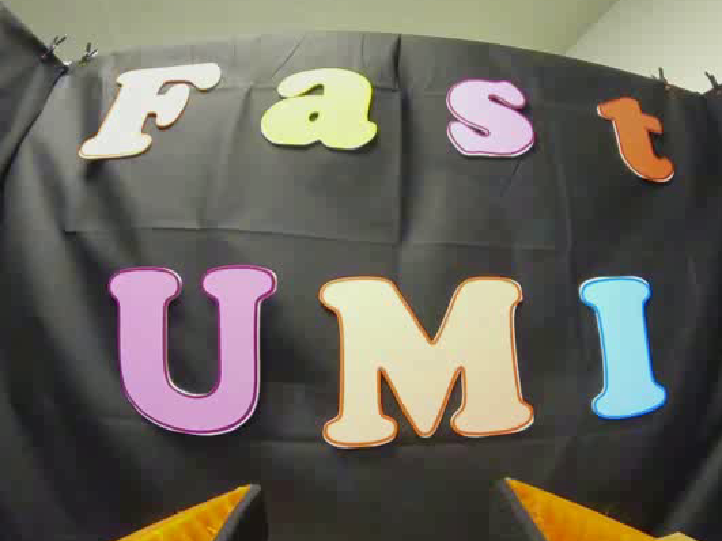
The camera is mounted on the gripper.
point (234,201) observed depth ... 687 millimeters
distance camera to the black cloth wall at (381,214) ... 682 millimeters
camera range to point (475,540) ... 586 millimeters
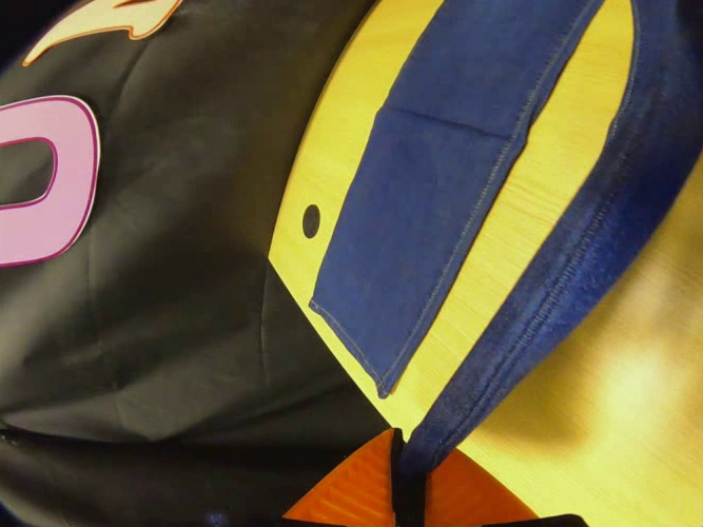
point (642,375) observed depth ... 130 millimeters
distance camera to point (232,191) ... 524 millimeters
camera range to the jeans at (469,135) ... 242 millimeters
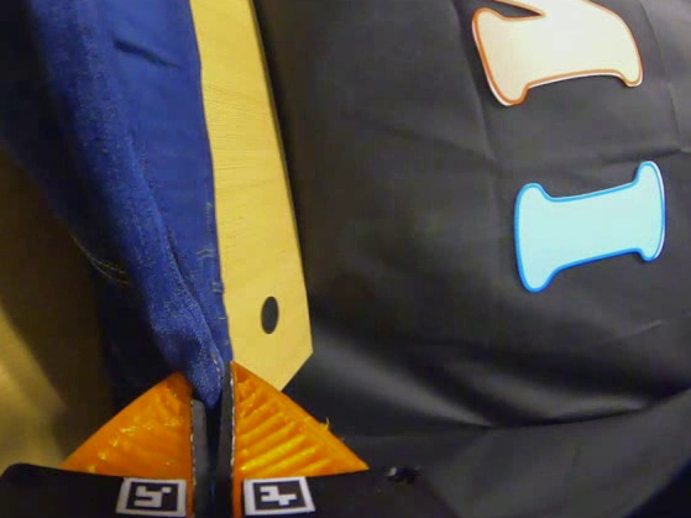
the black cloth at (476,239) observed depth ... 589 millimeters
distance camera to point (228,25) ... 469 millimeters
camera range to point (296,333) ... 667 millimeters
